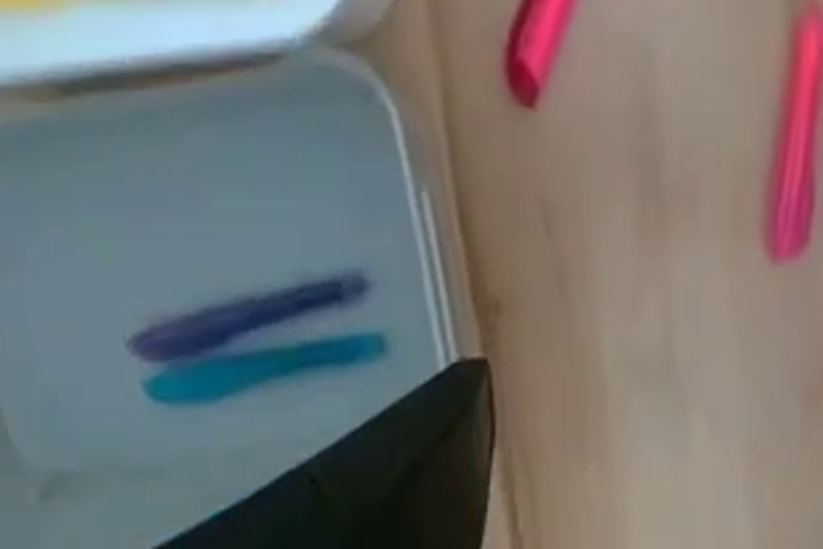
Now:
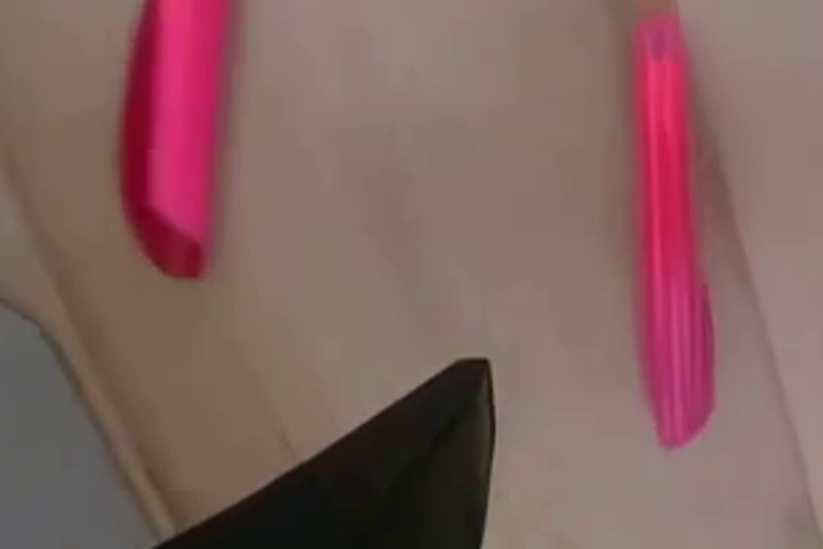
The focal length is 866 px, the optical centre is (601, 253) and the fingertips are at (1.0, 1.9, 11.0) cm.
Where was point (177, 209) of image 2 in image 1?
[534, 62]
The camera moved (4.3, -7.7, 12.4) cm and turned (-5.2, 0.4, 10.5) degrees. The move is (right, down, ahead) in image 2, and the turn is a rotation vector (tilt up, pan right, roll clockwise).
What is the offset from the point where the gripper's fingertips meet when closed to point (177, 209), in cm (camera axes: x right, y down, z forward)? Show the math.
Same point in image 1: (534, 62)
Lens distortion: small
Without the rotation = (534, 62) rotated by (5.2, -0.4, -10.5) degrees = (484, -6)
Shift in x = 484 - 177 = 307 px
Pixels from centre = 484 - 601 = -117 px
Depth = (focal length * move right - pixels from centre * move ahead) / shift = (866 * 4.3 - (-117) * 12.4) / 307 = (3723.8 - (-1450.8)) / 307 = 5174.6 / 307 = 16.9 cm
Right of the camera = (x - centre x) * depth / focal length = (177 - 601) * 16.9 / 866 = -8.3 cm
Down from the camera = (y - centre y) * depth / focal length = (209 - 253) * 16.9 / 866 = -0.9 cm
From the fingertips = (right, down, depth) - fingertips = (-8.3, -0.9, 16.9) - (1.0, 1.9, 11.0) = (-9.3, -2.8, 5.9) cm
Is that point where the fingertips would close? no
